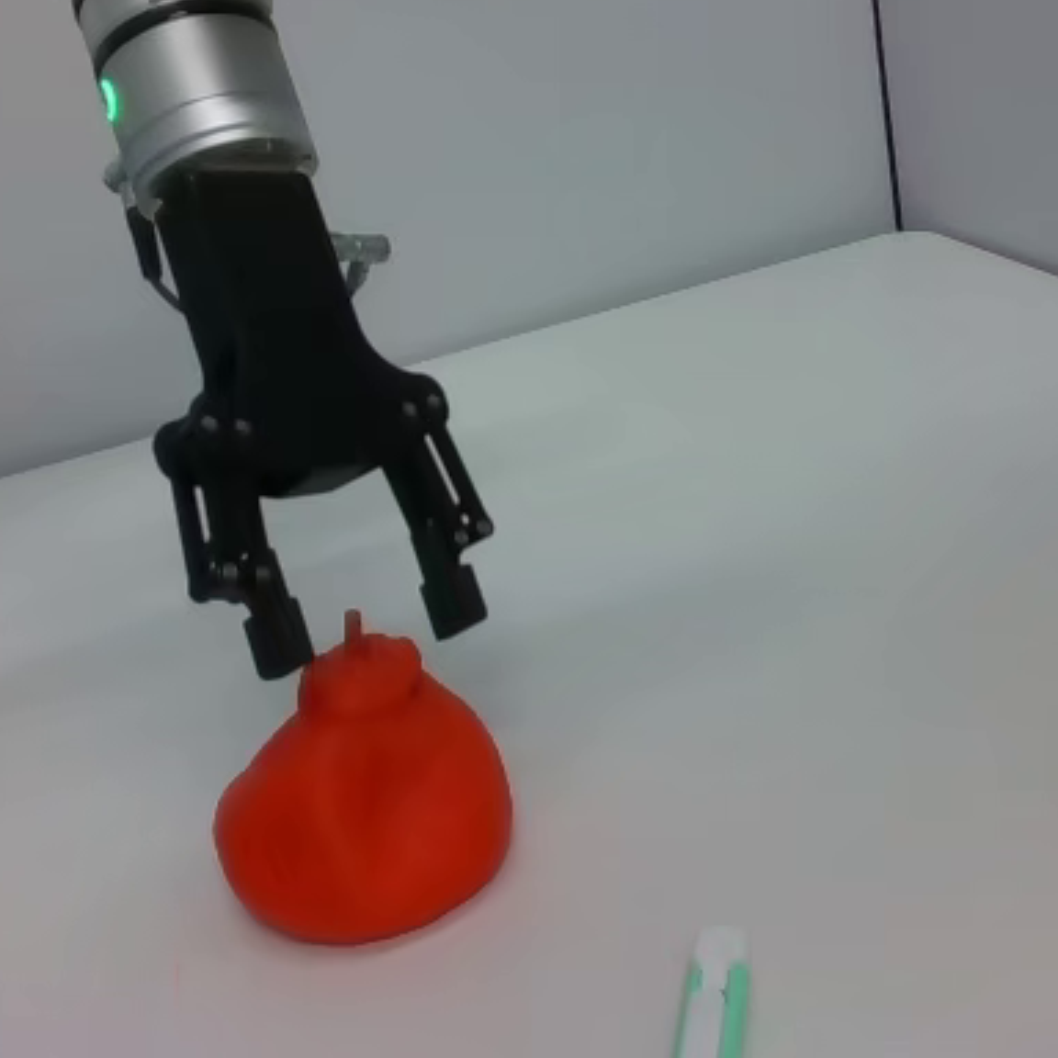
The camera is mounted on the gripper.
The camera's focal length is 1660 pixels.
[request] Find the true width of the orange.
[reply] 2.9 inches
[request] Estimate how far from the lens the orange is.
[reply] 18.0 inches
